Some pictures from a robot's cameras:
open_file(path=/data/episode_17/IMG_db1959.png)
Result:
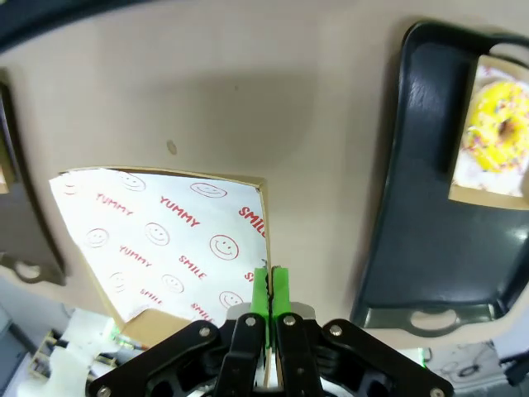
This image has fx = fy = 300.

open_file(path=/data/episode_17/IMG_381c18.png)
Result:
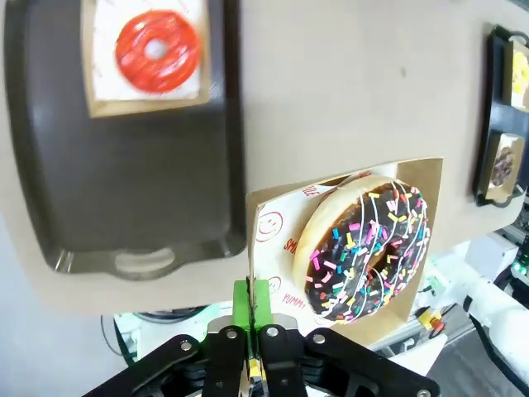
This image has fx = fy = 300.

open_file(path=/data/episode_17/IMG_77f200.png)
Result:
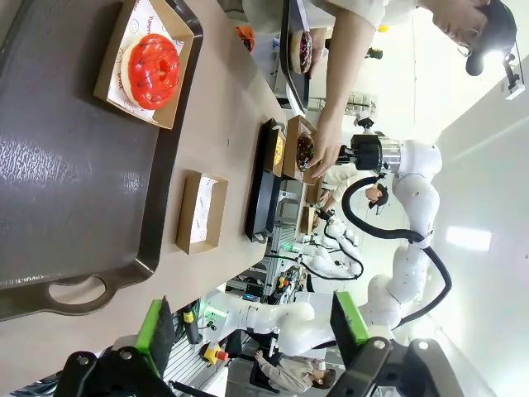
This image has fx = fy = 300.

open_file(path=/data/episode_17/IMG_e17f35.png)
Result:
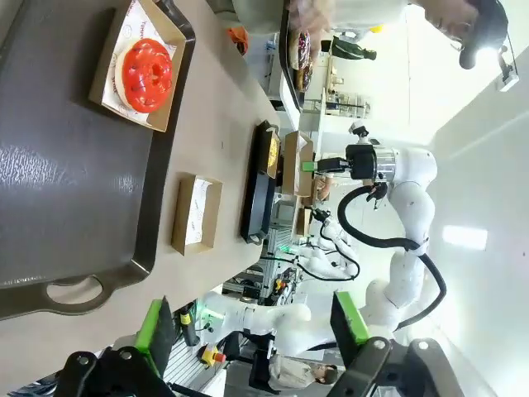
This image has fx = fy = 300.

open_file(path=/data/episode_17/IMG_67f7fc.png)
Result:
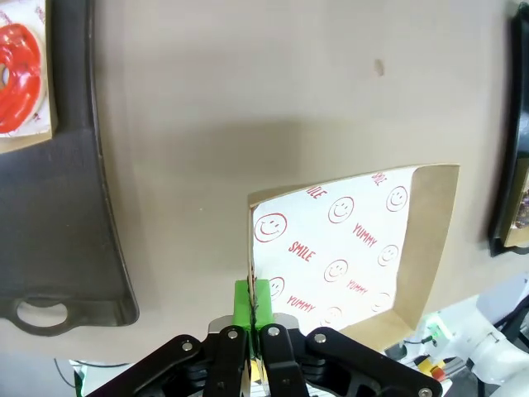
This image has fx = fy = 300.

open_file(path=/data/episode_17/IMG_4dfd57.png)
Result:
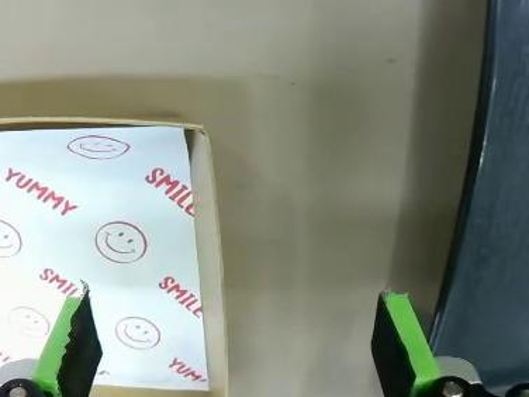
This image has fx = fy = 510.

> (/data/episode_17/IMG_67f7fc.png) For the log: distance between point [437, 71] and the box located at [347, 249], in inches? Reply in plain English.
9.2 inches
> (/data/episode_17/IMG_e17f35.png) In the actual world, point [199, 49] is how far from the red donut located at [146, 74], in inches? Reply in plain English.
Just about 8.7 inches.
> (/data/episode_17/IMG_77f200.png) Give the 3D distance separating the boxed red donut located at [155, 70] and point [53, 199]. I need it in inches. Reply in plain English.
roughly 7.1 inches
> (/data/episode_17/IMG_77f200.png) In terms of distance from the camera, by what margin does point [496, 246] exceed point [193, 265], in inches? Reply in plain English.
Looks like 61.5 inches.
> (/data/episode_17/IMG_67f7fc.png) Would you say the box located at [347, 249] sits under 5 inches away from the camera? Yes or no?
No.
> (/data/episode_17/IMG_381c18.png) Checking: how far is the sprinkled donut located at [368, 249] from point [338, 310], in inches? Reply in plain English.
Somewhere around 1.5 inches.
